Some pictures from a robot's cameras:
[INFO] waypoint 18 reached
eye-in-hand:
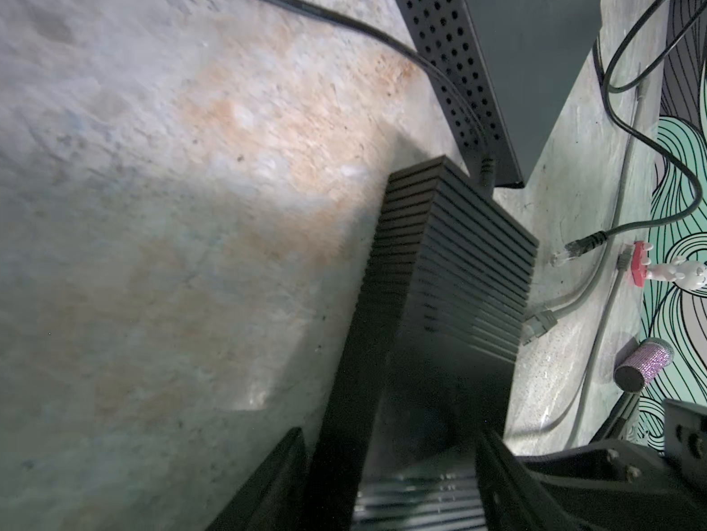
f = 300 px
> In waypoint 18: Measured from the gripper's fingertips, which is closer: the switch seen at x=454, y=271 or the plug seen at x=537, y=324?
The switch
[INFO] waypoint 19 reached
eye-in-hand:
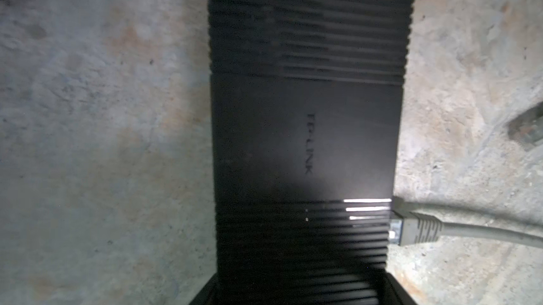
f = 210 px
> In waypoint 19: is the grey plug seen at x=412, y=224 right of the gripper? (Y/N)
Y
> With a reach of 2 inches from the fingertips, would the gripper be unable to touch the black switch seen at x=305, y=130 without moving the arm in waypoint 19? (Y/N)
Y
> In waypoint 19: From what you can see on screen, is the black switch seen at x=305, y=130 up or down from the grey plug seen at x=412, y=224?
Up
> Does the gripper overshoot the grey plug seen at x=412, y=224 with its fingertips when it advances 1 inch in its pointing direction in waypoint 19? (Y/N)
Y
